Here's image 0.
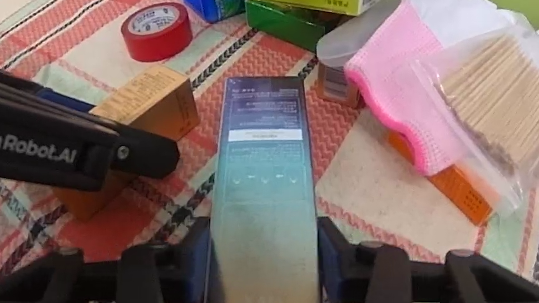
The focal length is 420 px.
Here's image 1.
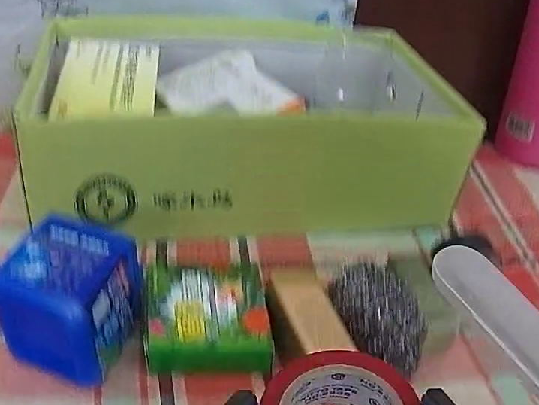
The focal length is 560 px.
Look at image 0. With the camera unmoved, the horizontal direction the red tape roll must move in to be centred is right.
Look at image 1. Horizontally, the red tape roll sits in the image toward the right.
